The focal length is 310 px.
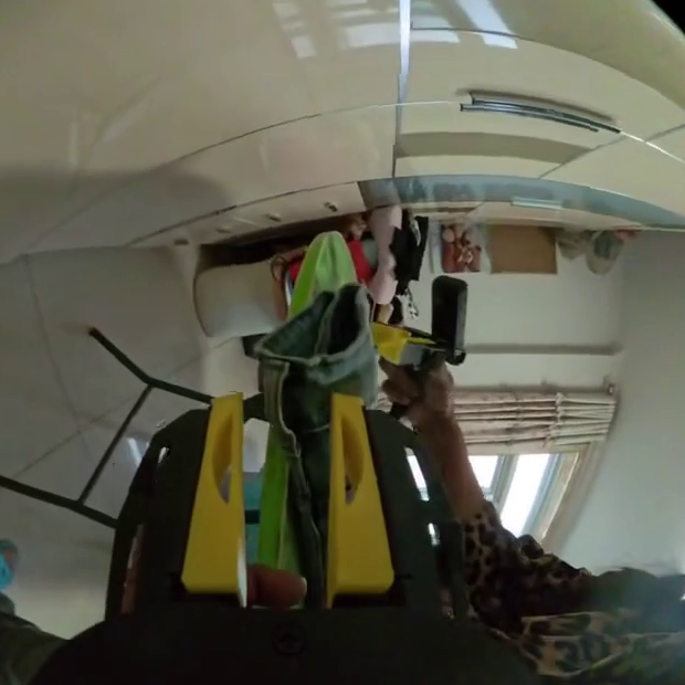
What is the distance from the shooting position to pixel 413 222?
1428mm

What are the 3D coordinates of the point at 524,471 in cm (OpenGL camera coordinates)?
(205.4, -127.5, -297.7)

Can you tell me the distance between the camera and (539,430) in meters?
2.379

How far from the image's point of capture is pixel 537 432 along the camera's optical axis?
93.95 inches

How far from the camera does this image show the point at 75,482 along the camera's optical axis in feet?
2.456

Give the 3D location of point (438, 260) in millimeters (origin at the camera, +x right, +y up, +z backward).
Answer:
(757, 652, -2424)

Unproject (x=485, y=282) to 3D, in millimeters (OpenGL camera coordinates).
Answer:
(1139, 499, -2399)

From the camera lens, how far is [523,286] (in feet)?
7.708

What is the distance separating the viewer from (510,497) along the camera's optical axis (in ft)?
10.098

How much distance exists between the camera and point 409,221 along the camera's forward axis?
1.419m

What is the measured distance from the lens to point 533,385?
244.2 cm

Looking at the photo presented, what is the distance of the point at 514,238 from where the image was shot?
2.209 meters

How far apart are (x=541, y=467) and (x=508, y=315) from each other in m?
1.817
